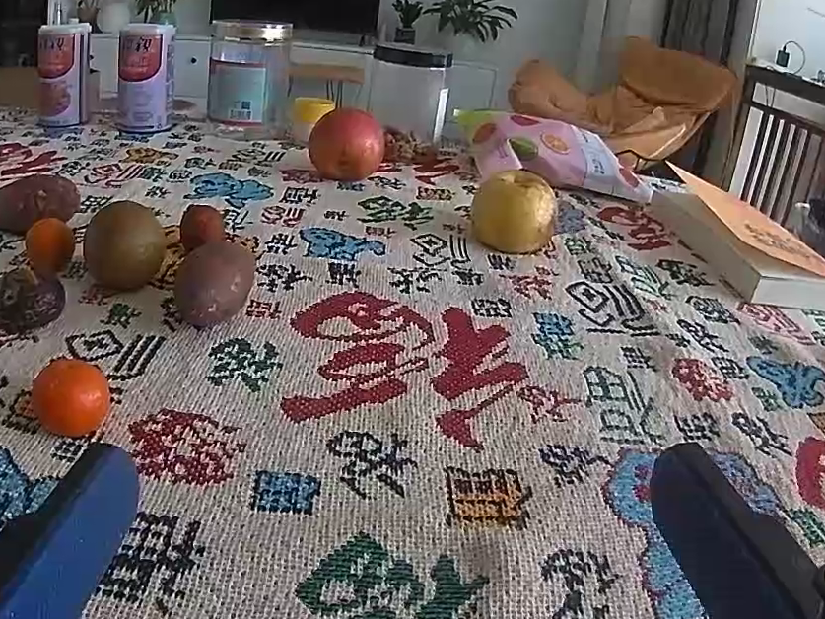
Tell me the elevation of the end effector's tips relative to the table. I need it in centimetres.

7.8 centimetres

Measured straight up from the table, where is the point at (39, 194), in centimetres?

3.2 centimetres

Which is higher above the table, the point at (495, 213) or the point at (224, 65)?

the point at (224, 65)

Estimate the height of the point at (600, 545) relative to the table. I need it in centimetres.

0.0 centimetres

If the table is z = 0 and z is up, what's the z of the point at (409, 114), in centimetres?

4.7 centimetres

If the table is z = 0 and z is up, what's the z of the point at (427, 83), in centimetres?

8.2 centimetres

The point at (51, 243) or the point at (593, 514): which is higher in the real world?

the point at (51, 243)

